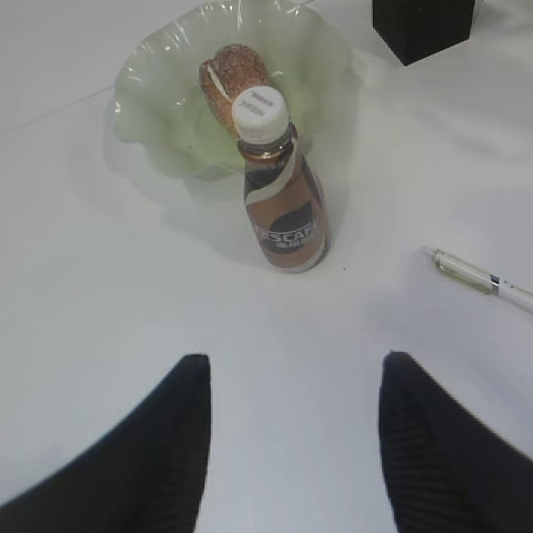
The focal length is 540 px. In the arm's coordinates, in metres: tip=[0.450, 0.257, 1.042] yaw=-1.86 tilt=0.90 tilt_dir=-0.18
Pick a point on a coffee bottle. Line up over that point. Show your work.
Coffee bottle: pixel (284, 200)
Where the gripper would land: (347, 509)
Error right in the image ≈ -0.027 m
Error up in the image ≈ 0.176 m
Image right, in the arm's axes = (cos(yaw), sin(yaw)) = (cos(-1.86), sin(-1.86)) = (-0.285, -0.958)
Image up, in the arm's axes = (-sin(yaw), cos(yaw)) = (0.958, -0.285)
Move = error right × image right + error up × image up = -0.027 × (-0.285, -0.958) + 0.176 × (0.958, -0.285) = (0.176, -0.024) m
Goal = tip + move = (0.450, 0.257) + (0.176, -0.024) = (0.626, 0.233) m
Distance to move = √(0.176² + (-0.024)²) = 0.178 m
Already lined up (within 0.02 m)? 0.178 ≥ 0.02, so no
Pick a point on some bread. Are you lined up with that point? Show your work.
Bread: pixel (234, 71)
Where the gripper would land: (347, 509)
Error right in the image ≈ -0.077 m
Error up in the image ≈ 0.339 m
Image right, in the arm's axes = (cos(yaw), sin(yaw)) = (cos(-1.86), sin(-1.86)) = (-0.285, -0.958)
Image up, in the arm's axes = (-sin(yaw), cos(yaw)) = (0.958, -0.285)
Move = error right × image right + error up × image up = -0.077 × (-0.285, -0.958) + 0.339 × (0.958, -0.285) = (0.347, -0.023) m
Goal = tip + move = (0.450, 0.257) + (0.347, -0.023) = (0.797, 0.234) m
Distance to move = √(0.347² + (-0.023)²) = 0.348 m
Lined up (within 0.02 m)? 0.348 ≥ 0.02, so no
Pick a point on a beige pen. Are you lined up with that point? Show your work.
Beige pen: pixel (450, 265)
Where the gripper would land: (347, 509)
Error right in the image ≈ 0.087 m
Error up in the image ≈ 0.165 m
Image right, in the arm's axes = (cos(yaw), sin(yaw)) = (cos(-1.86), sin(-1.86)) = (-0.285, -0.958)
Image up, in the arm's axes = (-sin(yaw), cos(yaw)) = (0.958, -0.285)
Move = error right × image right + error up × image up = 0.087 × (-0.285, -0.958) + 0.165 × (0.958, -0.285) = (0.133, -0.130) m
Goal = tip + move = (0.450, 0.257) + (0.133, -0.130) = (0.583, 0.127) m
Distance to move = √(0.133² + (-0.130)²) = 0.186 m
Lined up (within 0.02 m)? 0.186 ≥ 0.02, so no
